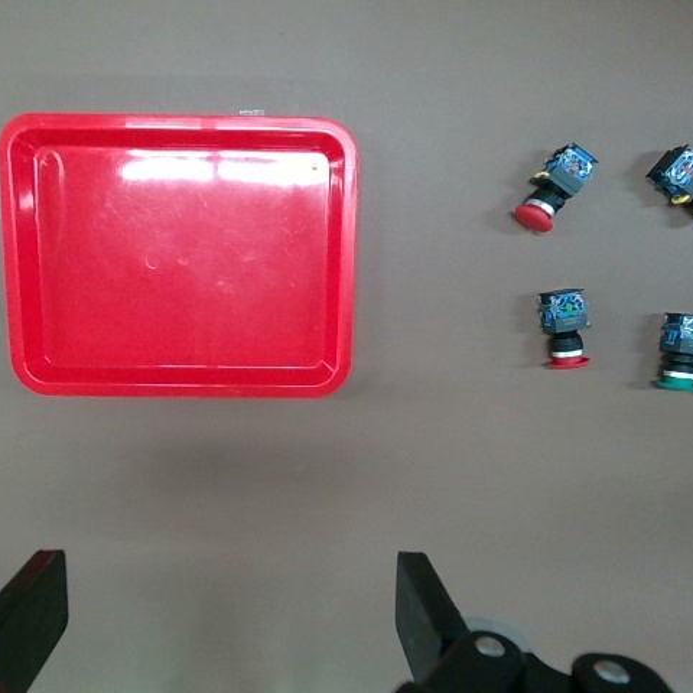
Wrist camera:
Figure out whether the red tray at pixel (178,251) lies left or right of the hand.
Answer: From the hand's current position, the red tray at pixel (178,251) is to the left.
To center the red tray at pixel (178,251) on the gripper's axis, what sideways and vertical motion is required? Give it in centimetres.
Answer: The sideways and vertical offset from the gripper's axis to the red tray at pixel (178,251) is 8.0 cm to the left and 12.7 cm up.
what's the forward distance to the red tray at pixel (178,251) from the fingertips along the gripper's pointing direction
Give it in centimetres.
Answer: The along-axis distance from the fingertips to the red tray at pixel (178,251) works out to 40.1 cm.
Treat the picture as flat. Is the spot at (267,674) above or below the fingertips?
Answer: The spot at (267,674) appears below the fingertips in the picture.
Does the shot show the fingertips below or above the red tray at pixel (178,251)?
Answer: The fingertips appear below the red tray at pixel (178,251) in the shot.
